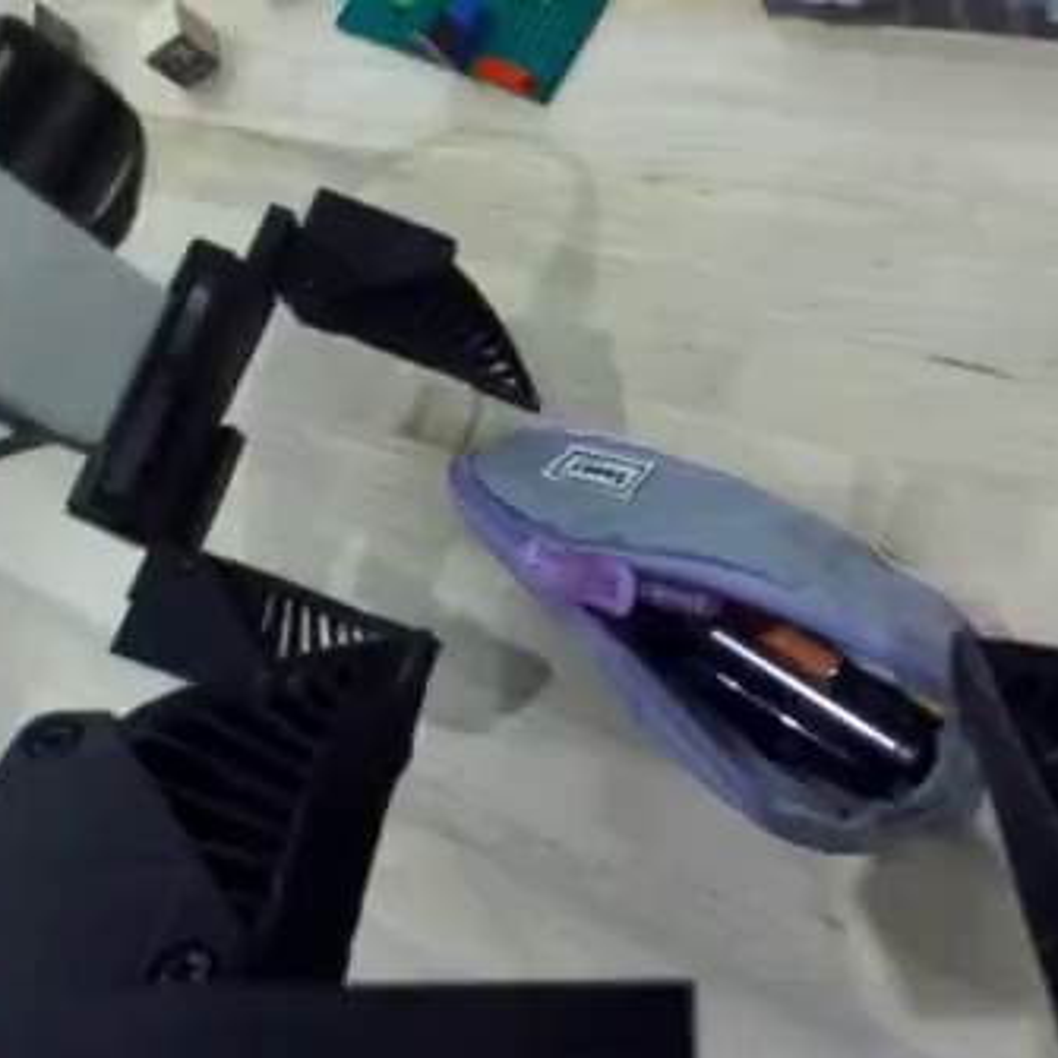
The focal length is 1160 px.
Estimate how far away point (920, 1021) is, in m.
0.393
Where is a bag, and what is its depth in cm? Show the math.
Location: (607, 519)
Opposite edges: (645, 733), (801, 511)
Size in the image = sqrt((801 - 645)^2 + (733 - 511)^2) = 271 px
True size: about 8.8 cm
Distance = focal length * true size / size in the image = 1160 * 8.8 / 271 = 37.7 cm
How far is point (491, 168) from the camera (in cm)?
56.2
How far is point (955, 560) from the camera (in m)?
0.424
